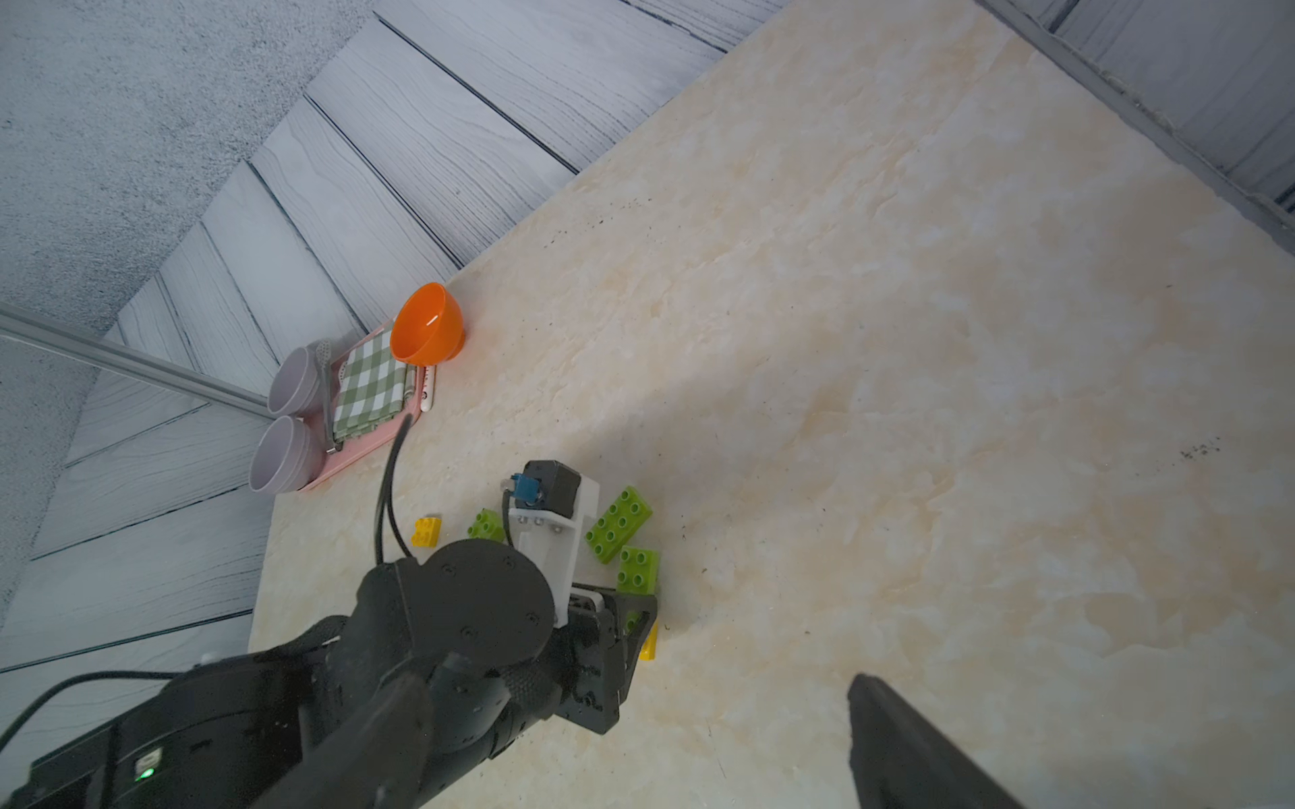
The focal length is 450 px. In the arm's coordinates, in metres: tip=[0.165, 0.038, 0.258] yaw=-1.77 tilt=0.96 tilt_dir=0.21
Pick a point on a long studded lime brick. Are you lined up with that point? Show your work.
Long studded lime brick: pixel (627, 512)
Where the gripper would land if it went straight down: (833, 649)
Gap right in the picture ≈ -0.151 m
Gap up in the picture ≈ 0.097 m
Picture right, in the arm's axes = (cos(yaw), sin(yaw)) = (cos(-1.77), sin(-1.77)) = (-0.198, -0.980)
Picture up, in the arm's axes = (-sin(yaw), cos(yaw)) = (0.980, -0.198)
Move = gap right × picture right + gap up × picture up = -0.151 × (-0.198, -0.980) + 0.097 × (0.980, -0.198) = (0.125, 0.129) m
New position = tip + move = (0.165, 0.038) + (0.125, 0.129) = (0.290, 0.167) m
Length of the move = √(0.125² + 0.129²) = 0.180 m
Lined up (within 0.02 m)? 0.180 ≥ 0.02, so no
